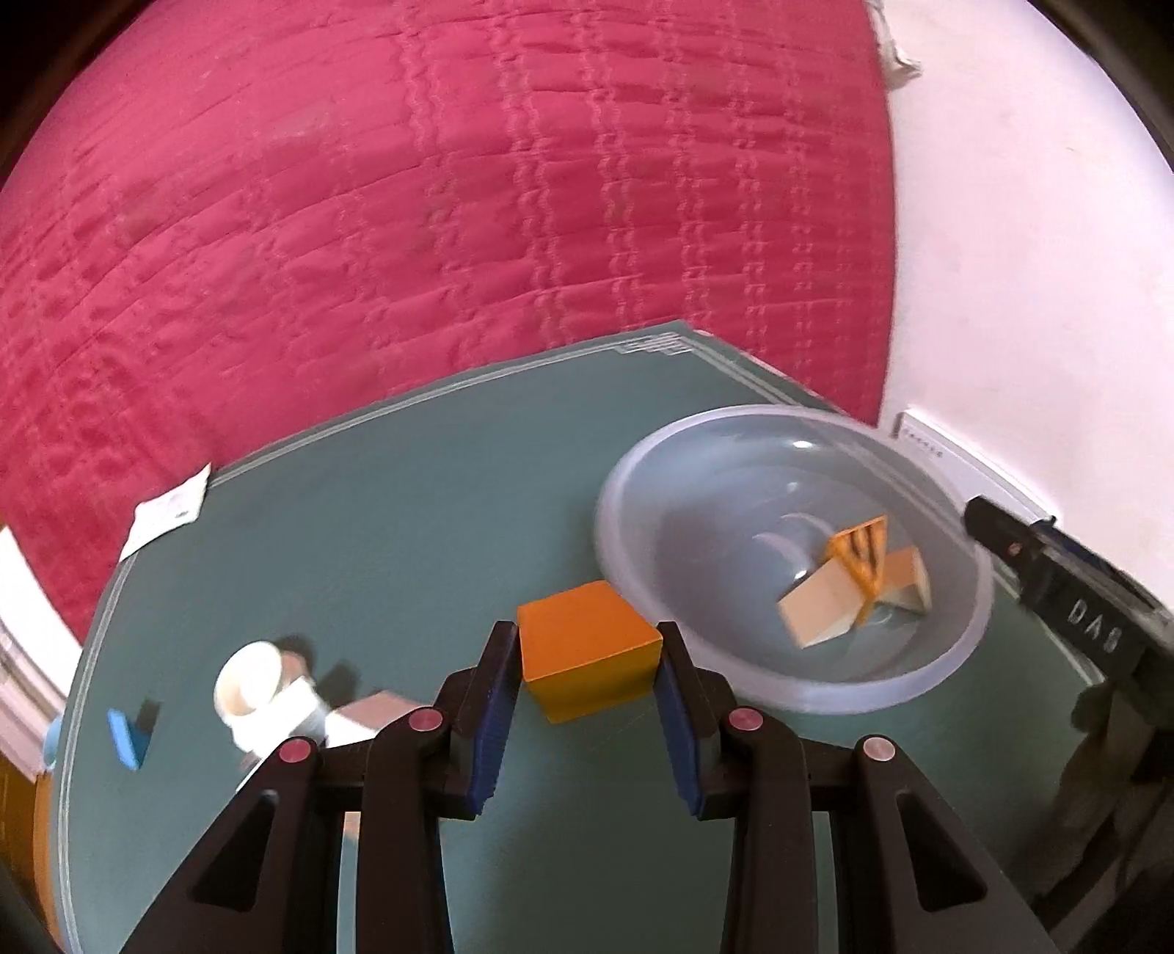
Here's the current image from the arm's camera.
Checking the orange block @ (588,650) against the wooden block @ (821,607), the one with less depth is the orange block.
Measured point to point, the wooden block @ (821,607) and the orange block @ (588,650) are 0.15 m apart.
